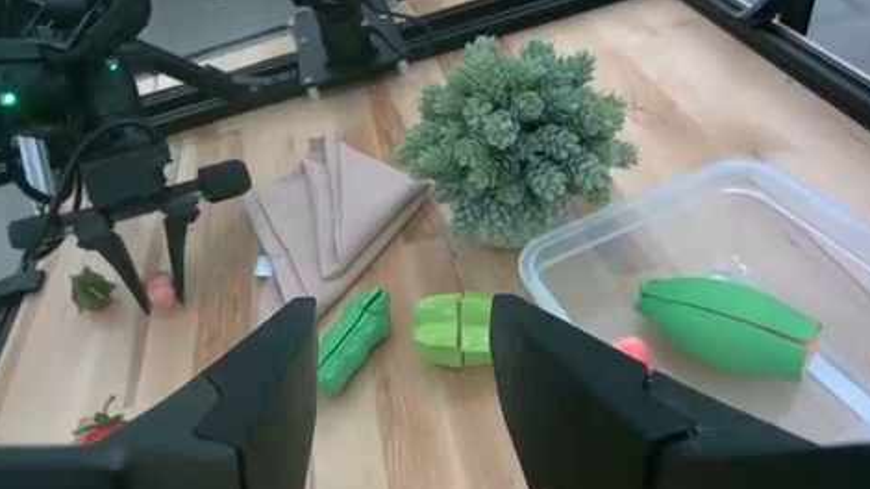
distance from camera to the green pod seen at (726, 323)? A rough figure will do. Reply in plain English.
Along the camera's viewing axis, the green pod seen at (726, 323) is 0.32 m out.
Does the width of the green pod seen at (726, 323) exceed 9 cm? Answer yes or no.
no
